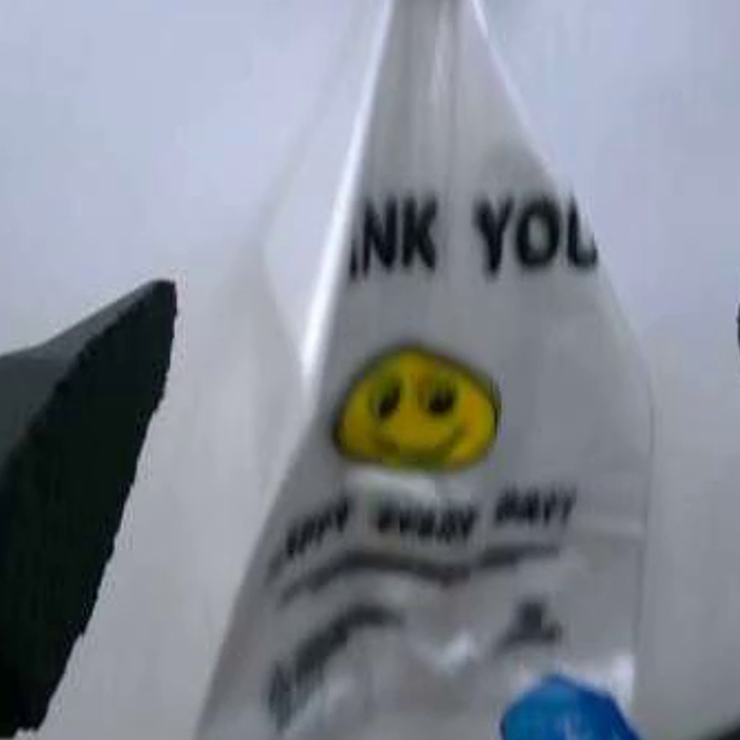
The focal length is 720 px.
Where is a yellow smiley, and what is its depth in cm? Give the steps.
Location: (416, 411)
Edges: (345, 396), (495, 423)
Size in pixels = √((495 − 345)² + (423 − 396)²) = 152 px
True size ≈ 9.5 cm
Distance from the camera = focal length × true size ÷ size in pixels = 720 × 9.5 ÷ 152 = 45.0 cm
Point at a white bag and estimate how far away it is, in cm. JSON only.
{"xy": [431, 624], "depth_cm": 48.1}
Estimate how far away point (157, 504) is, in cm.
40.8
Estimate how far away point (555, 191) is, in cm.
42.9
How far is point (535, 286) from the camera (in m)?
0.438
